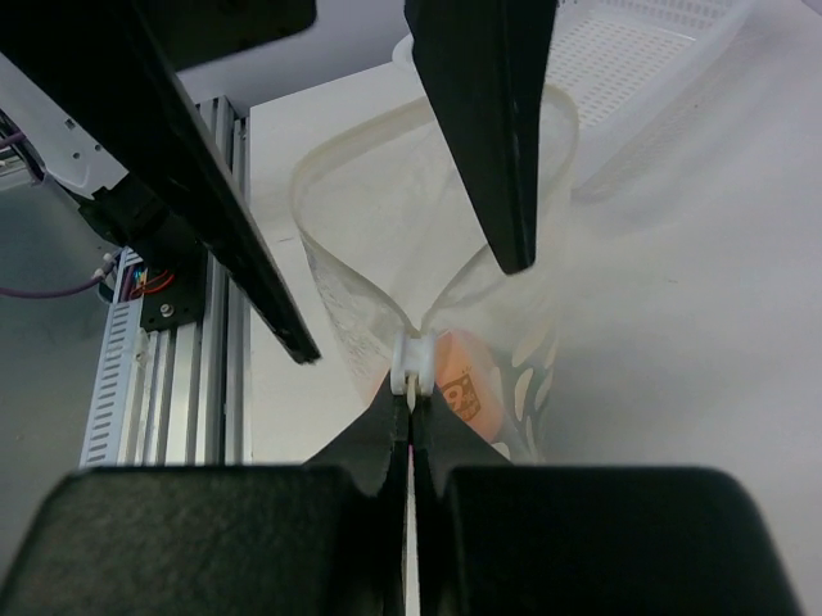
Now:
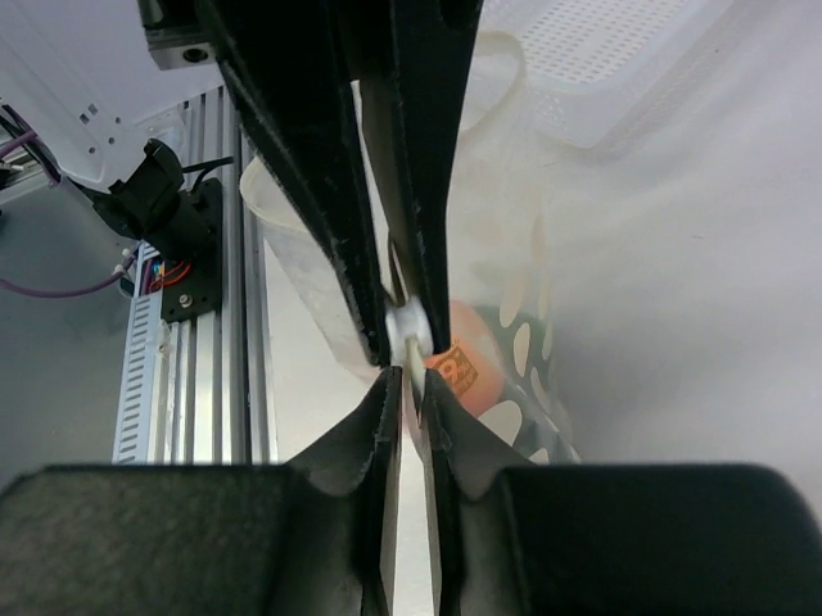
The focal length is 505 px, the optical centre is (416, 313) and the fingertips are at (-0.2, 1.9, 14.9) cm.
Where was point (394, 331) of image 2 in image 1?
[397, 361]
